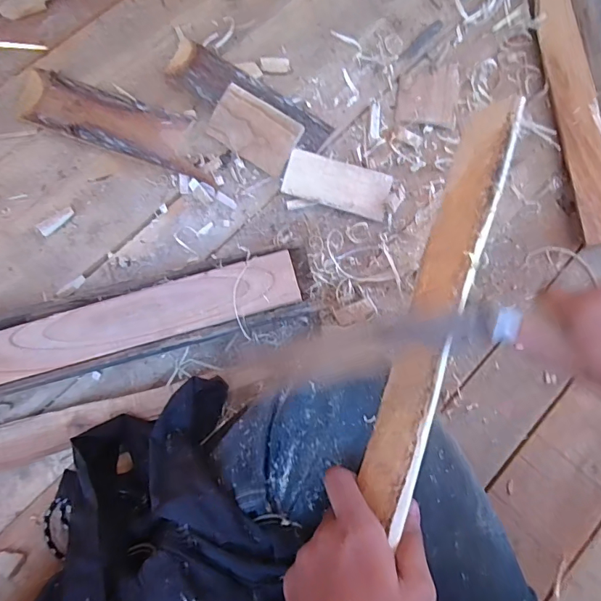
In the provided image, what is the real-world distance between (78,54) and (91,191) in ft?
0.742

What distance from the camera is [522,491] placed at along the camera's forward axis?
49.6 centimetres

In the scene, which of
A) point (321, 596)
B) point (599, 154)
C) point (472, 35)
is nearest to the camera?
point (321, 596)

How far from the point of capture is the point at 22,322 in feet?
1.660

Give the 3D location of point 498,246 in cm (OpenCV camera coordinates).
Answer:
(25.6, -7.0, 56.7)

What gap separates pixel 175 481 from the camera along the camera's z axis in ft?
1.179

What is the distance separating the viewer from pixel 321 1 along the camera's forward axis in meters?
0.686

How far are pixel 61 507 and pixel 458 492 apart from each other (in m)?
0.404

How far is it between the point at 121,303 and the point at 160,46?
42.1 centimetres

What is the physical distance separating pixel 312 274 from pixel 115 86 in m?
0.401

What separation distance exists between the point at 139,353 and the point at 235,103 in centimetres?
35.1

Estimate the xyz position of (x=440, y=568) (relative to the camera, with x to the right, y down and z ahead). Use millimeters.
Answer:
(99, 189, 308)

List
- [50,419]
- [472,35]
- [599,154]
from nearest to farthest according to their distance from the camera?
[50,419] < [599,154] < [472,35]

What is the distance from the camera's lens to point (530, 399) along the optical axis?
1.711 feet

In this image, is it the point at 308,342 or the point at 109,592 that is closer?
the point at 109,592

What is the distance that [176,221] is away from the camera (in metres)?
0.576

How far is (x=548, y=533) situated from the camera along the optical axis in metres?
0.482

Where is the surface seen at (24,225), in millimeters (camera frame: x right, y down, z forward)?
(-359, -98, 569)

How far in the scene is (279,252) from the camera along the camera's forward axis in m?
0.497

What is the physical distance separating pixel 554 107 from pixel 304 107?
346mm

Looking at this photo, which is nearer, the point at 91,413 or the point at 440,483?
the point at 440,483

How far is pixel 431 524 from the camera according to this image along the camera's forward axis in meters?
0.312

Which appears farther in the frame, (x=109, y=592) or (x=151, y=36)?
(x=151, y=36)
